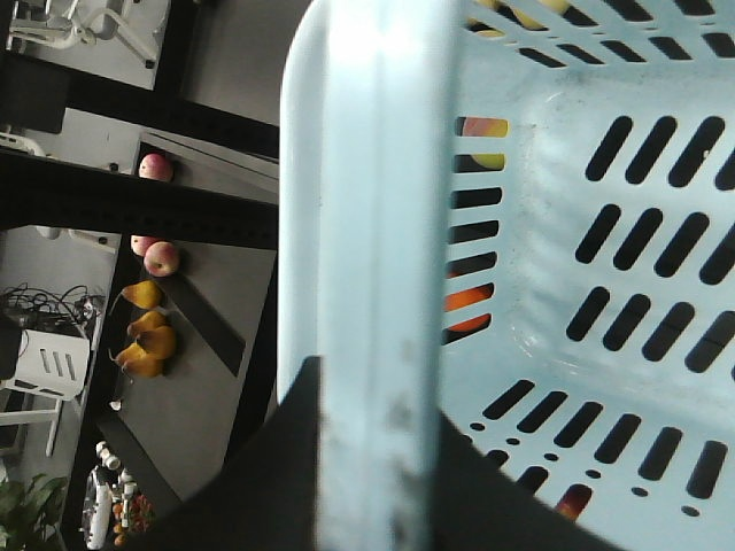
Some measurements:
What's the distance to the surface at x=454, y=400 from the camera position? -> 11.6 inches or so.
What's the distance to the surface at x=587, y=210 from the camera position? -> 11.1 inches or so.
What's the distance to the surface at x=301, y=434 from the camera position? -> 3.2 inches or so.
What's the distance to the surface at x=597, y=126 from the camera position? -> 10.7 inches or so.
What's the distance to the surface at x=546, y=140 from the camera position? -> 11.1 inches or so.
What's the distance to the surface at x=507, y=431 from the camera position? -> 10.4 inches or so.
